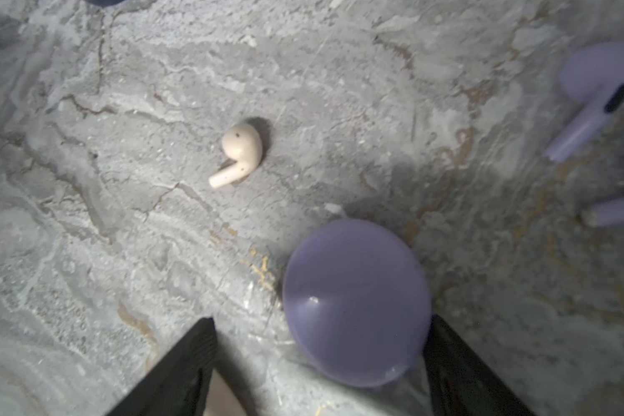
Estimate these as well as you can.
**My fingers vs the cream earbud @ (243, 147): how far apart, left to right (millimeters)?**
left 32 mm

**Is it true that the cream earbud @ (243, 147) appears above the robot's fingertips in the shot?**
yes

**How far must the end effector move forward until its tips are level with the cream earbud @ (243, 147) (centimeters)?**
4.0 cm

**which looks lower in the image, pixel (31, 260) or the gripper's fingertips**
the gripper's fingertips

